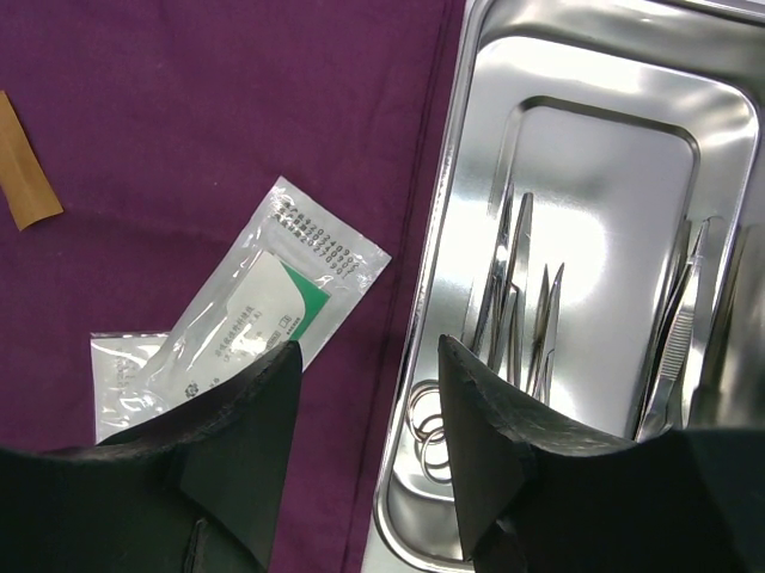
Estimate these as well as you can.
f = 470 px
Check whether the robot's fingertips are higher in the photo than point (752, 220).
no
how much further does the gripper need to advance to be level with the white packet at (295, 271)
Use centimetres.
5.9 cm
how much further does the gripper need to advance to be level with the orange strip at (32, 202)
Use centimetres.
7.9 cm
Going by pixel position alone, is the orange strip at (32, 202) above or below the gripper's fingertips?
above
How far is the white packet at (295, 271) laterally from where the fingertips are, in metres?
0.034 m left
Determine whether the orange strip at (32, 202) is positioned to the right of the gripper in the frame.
no
